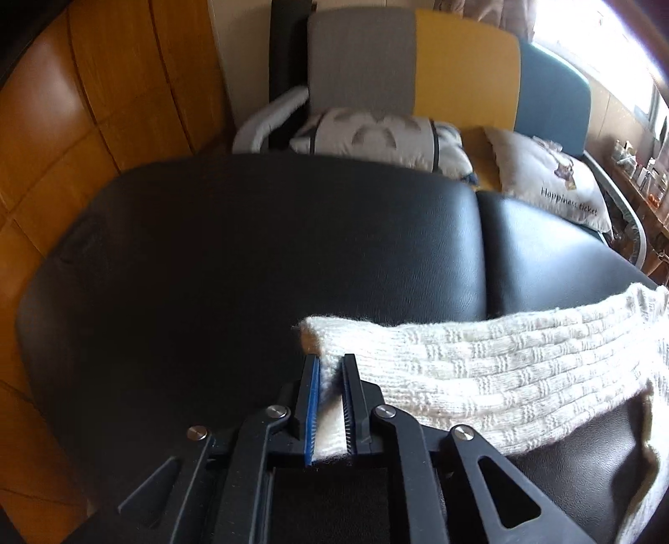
The surface at (197, 260) sits 262 mm from the camera.
The surface at (166, 294) is at a depth of 242 mm.
Looking through the camera, the surface at (374, 464) is about 68 mm away.
As far as I can tell, the surface at (464, 194) is 292 mm from the camera.
Out of the surface at (481, 340) and the surface at (363, 75), the one further from the camera is the surface at (363, 75).
